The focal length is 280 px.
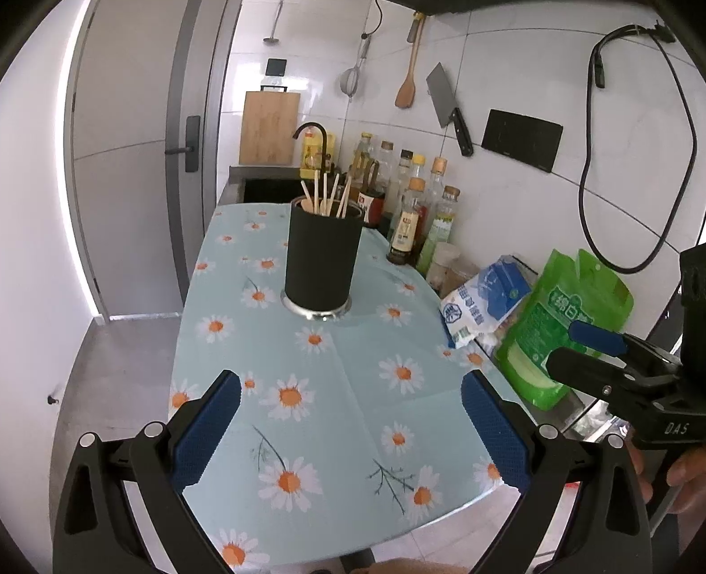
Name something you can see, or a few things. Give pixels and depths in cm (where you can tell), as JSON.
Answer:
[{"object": "green bag", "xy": [562, 329], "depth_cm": 30.5}, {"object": "blue-white bag", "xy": [481, 305], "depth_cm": 43.3}, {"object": "door", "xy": [128, 154]}, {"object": "black tap", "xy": [324, 153], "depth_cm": 110.2}, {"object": "daisy-print tablecloth", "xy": [352, 400], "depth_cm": 31.1}, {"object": "black cylindrical utensil holder", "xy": [321, 256], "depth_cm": 37.4}]

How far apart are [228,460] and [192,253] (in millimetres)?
1383

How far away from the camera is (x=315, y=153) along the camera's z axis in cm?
116.9

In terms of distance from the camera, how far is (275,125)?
3.530ft

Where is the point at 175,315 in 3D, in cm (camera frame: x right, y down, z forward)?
(-112.7, 17.0, 148.6)

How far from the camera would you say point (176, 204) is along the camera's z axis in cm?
114.5

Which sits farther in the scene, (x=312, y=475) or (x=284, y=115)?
(x=284, y=115)

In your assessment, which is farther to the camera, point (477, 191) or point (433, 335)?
point (477, 191)

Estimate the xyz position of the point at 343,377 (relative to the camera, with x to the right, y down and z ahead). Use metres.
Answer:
(-0.012, 0.115, 0.339)

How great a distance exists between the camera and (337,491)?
0.214m

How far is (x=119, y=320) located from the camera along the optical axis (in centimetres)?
133.7

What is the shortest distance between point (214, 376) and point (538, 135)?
0.607 m

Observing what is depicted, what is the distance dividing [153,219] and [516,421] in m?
1.572

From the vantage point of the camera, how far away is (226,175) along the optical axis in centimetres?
114.9

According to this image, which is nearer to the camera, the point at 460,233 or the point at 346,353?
the point at 346,353

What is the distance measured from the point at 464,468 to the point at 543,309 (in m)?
0.248

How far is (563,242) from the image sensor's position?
1.091 feet

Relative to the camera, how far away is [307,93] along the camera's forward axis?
103.9cm
